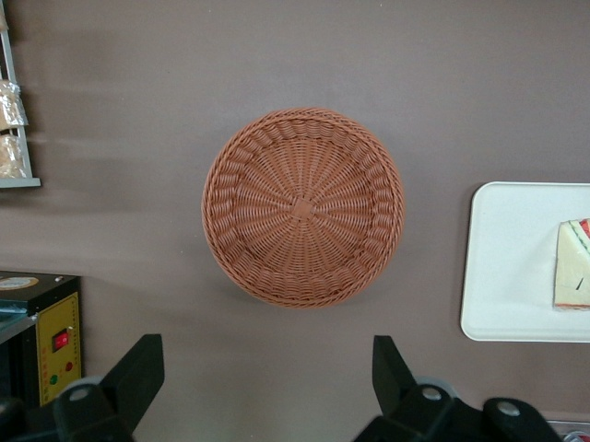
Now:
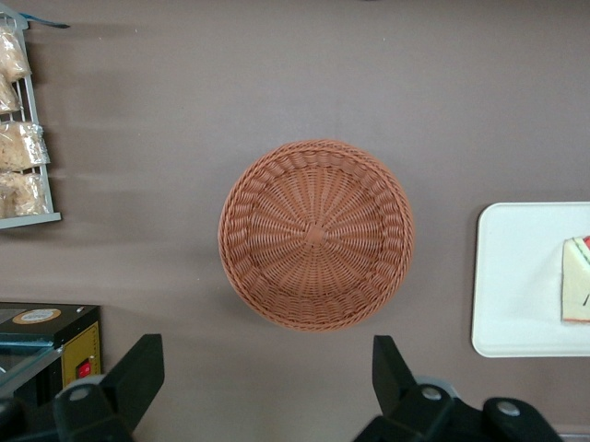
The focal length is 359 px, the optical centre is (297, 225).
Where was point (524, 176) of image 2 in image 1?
[521, 154]
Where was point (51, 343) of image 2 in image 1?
[24, 310]
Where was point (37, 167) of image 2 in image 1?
[14, 128]
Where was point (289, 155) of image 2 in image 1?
[277, 123]
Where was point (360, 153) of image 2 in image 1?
[351, 123]
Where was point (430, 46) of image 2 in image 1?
[429, 13]
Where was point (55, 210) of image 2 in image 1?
[34, 175]
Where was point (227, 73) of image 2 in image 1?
[215, 36]
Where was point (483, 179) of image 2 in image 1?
[479, 156]
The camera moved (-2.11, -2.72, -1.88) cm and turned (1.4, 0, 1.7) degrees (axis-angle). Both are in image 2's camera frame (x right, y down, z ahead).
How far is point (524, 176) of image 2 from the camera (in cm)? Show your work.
Same point in image 1: (521, 154)
Lens distortion: small
With the camera's turn undone = (521, 154) rotated by (-1.4, 0, -1.7) degrees = (518, 157)
Disparity in y = 157 - 176 = -19 px
Pixels from centre = 157 - 225 = -68 px
Depth = (focal length × move down - pixels from centre × move ahead) / disparity = (359 × (-2.72) - (-68) × (-1.88)) / (-19) = (-976.48 - 127.84) / (-19) = -1104.32 / (-19) = 58.1 cm
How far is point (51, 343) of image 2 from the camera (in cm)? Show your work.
Same point in image 1: (24, 310)
Lens distortion: small
With the camera's turn undone = (24, 310) rotated by (-1.4, 0, -1.7) degrees = (25, 327)
Disparity in x = 25 - 51 = -26 px
Pixels from centre = 25 - 297 = -272 px
Depth = (focal length × move right - pixels from centre × move ahead) / disparity = (359 × (-2.11) - (-272) × (-1.88)) / (-26) = (-757.49 - 511.36) / (-26) = -1268.85 / (-26) = 48.8 cm
